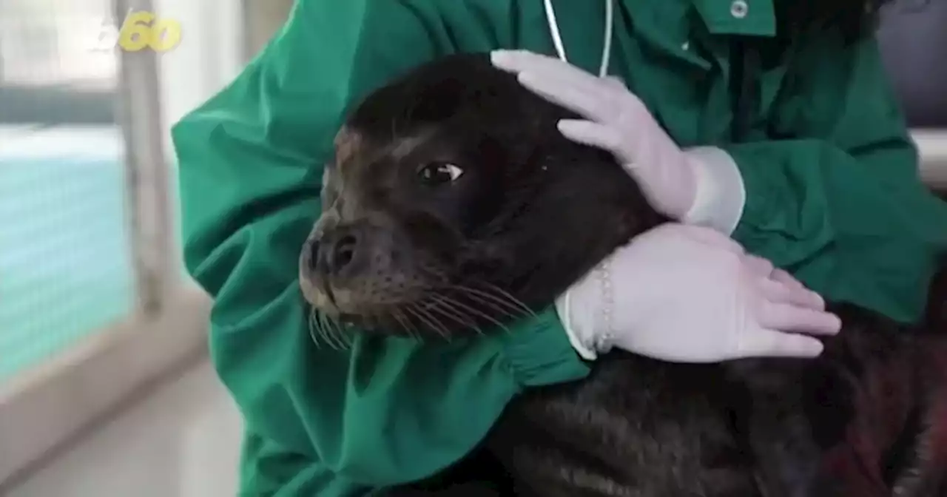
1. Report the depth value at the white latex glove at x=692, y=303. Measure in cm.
138.7 centimetres
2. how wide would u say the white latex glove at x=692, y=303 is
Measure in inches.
3.7 inches
